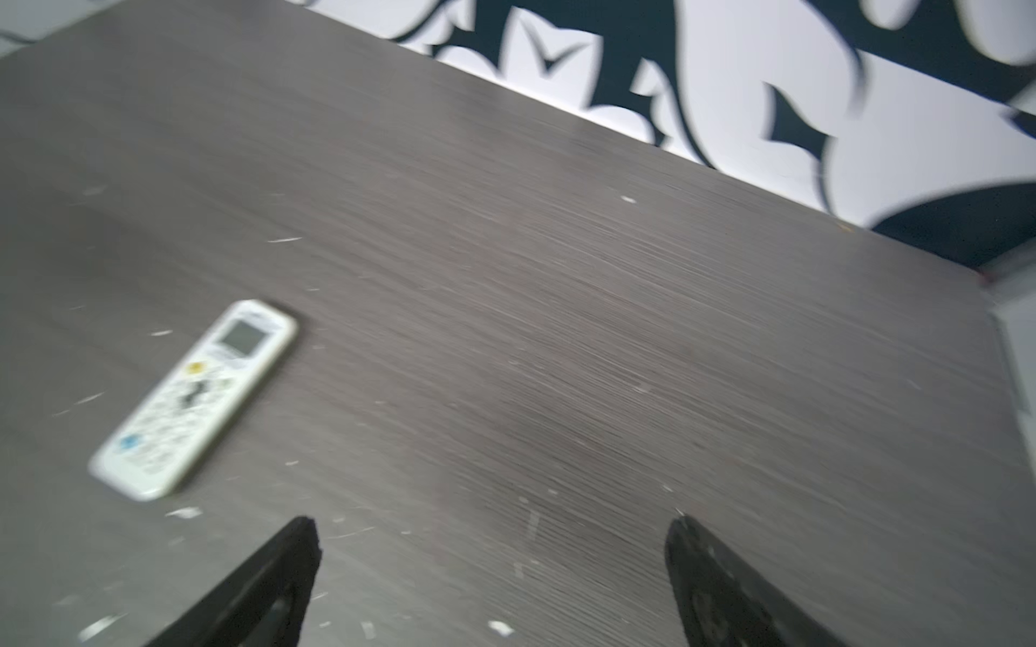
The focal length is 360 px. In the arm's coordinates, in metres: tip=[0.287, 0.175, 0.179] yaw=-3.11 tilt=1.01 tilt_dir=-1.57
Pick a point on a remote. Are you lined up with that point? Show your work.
Remote: pixel (142, 461)
Spot straight below the gripper: (476, 550)
Offset right in the image ≈ -0.210 m
Offset up in the image ≈ 0.046 m
Image right, in the arm's axes = (cos(yaw), sin(yaw)) = (cos(-3.11), sin(-3.11)) = (-1.000, -0.032)
Image up, in the arm's axes = (-sin(yaw), cos(yaw)) = (0.032, -1.000)
Move = offset right * image right + offset up * image up = -0.210 * (-1.000, -0.032) + 0.046 * (0.032, -1.000) = (0.211, -0.039) m
Goal = tip + move = (0.287, 0.175) + (0.211, -0.039) = (0.498, 0.136) m
Length of the move = sqrt(0.211^2 + (-0.039)^2) = 0.215 m
Lined up (within 0.02 m)? 0.215 >= 0.02, so no
